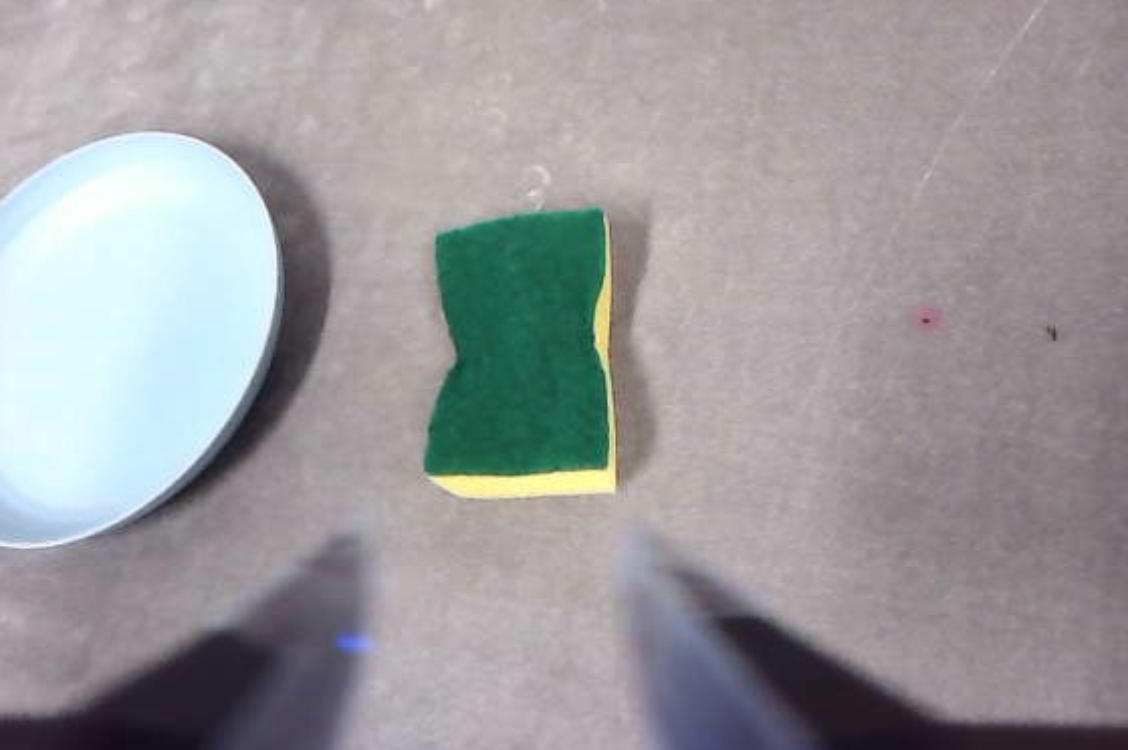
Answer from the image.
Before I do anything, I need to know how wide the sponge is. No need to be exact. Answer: Close to 6 centimetres.
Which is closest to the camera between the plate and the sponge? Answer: The sponge sits closer.
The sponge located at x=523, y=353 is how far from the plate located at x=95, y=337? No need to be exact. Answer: I get 23 centimetres.
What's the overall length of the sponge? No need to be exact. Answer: around 10 centimetres
